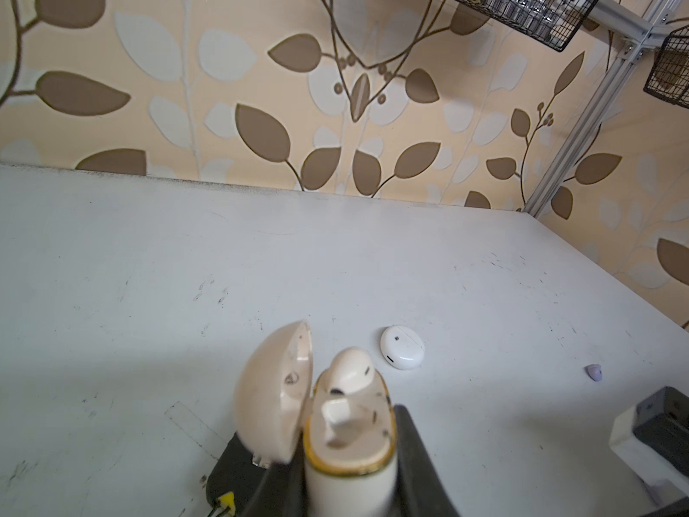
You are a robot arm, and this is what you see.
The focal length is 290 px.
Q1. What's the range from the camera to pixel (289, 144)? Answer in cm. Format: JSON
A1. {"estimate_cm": 55.1}

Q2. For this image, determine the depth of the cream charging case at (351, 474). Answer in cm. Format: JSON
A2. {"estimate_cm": 6.0}

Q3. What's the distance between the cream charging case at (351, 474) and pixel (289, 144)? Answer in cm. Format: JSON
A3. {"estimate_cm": 55.9}

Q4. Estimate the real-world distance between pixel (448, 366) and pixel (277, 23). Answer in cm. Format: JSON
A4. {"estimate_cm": 51.4}

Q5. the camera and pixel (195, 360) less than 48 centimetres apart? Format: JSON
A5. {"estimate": true}

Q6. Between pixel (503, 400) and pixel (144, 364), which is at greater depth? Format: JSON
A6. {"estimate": "pixel (503, 400)"}

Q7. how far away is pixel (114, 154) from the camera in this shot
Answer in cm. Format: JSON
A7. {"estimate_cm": 48.2}

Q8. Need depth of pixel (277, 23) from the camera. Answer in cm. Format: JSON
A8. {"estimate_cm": 44.2}

